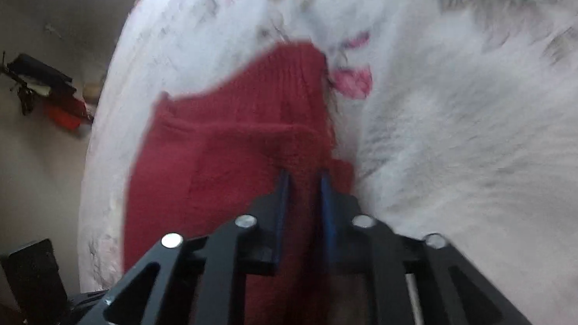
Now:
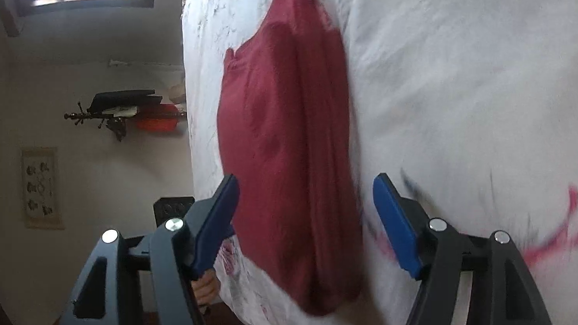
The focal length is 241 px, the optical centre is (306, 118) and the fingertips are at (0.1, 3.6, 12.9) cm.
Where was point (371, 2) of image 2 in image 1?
[425, 169]
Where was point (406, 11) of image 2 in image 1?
[463, 195]
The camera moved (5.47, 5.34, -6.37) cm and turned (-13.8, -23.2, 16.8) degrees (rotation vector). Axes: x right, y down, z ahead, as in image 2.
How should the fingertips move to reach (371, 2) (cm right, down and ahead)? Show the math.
Same point in image 1: (425, 169)
Lens distortion: large, but it mostly cancels out here
Without the rotation = (425, 169) rotated by (13.8, 23.2, -16.8) degrees = (591, 50)
Shift in x = 591 − 371 = 220 px
Pixels from centre = 591 − 306 = 285 px
Depth = (focal length × move right − pixels from centre × move ahead) ÷ shift = (241 × 5.47 − 285 × (-6.37)) ÷ 220 = (1318.27 − (-1815.45)) ÷ 220 = 3133.72 ÷ 220 = 14.2 cm
Right of the camera ≈ 4.4 cm
Down from the camera ≈ -7.6 cm
Offset = (right, down, depth) − fingertips = (4.4, -7.6, 14.2) − (0.1, 3.6, 12.9) = (4.3, -11.2, 1.3) cm
Between the fingers? no
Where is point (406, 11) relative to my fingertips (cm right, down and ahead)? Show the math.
Same point in image 1: (463, 195)
Lens distortion: too large to triangulate
Estimated depth ≈ 11.9 cm
Right of the camera ≈ 5.7 cm
Down from the camera ≈ -6.1 cm
Offset = (right, down, depth) − fingertips = (5.7, -6.1, 11.9) − (0.1, 3.6, 12.9) = (5.6, -9.7, -1.0) cm
Between the fingers? no
